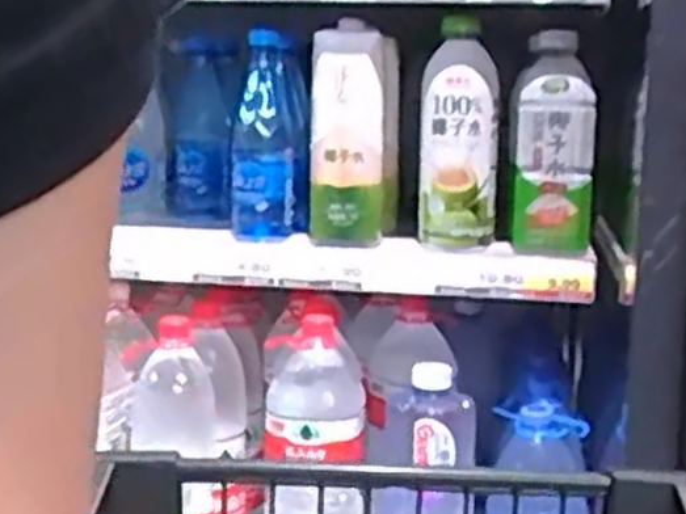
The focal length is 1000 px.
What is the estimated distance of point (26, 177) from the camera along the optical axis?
0.189 m

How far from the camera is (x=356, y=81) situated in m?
1.066

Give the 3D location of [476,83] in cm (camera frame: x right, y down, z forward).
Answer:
(14.4, -18.8, 107.1)

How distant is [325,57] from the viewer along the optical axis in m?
1.087

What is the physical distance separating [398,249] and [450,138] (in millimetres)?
140

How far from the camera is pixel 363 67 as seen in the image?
107.1cm

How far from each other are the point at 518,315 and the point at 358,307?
0.686ft

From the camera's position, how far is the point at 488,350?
130.3cm

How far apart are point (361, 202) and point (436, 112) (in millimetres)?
132

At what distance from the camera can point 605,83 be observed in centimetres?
117.4

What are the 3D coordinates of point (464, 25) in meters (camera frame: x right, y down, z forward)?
(0.136, -0.258, 1.107)

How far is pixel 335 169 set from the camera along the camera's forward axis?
1082 mm

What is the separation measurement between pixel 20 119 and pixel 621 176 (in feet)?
3.429

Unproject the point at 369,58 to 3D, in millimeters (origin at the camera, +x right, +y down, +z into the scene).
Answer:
(28, -215, 1077)

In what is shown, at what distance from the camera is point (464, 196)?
1083 mm

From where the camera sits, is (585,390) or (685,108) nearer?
(685,108)

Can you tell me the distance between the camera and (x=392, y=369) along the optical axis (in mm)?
1212

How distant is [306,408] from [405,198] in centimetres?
29.2

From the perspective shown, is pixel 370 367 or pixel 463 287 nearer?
pixel 463 287

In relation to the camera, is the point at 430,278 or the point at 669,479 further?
the point at 430,278

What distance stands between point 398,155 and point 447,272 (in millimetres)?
182

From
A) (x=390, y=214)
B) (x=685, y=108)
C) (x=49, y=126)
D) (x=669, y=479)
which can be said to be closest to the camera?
(x=49, y=126)

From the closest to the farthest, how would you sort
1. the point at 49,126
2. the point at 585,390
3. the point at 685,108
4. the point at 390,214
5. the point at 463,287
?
the point at 49,126 < the point at 685,108 < the point at 463,287 < the point at 390,214 < the point at 585,390
